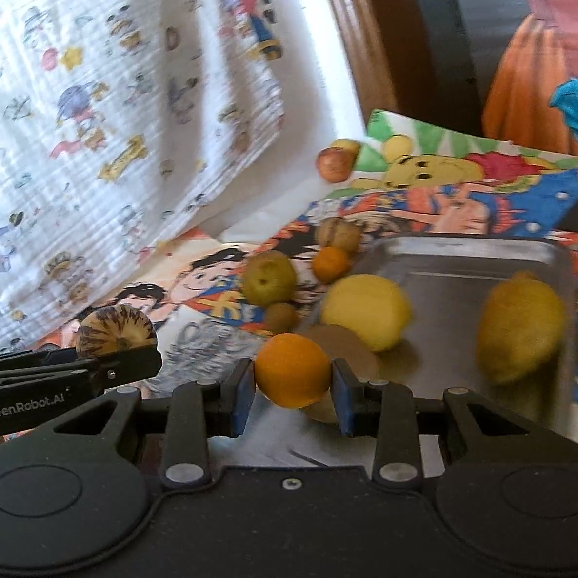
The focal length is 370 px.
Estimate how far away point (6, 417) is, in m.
0.108
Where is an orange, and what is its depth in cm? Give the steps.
Pixel: (292, 367)
Opposite edges: (265, 343), (320, 399)
Apparent size = sqrt((320 - 265)^2 + (399 - 343)^2) = 78 px
Physical size ≈ 3.0 cm
Depth = focal length * physical size / apparent size = 370 * 3.0 / 78 = 14.2 cm
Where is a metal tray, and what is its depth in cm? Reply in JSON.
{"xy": [447, 275], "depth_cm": 30.3}
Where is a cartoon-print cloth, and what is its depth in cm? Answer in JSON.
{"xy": [83, 94], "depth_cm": 32.7}
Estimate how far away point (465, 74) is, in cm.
62.6
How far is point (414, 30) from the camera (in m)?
0.596
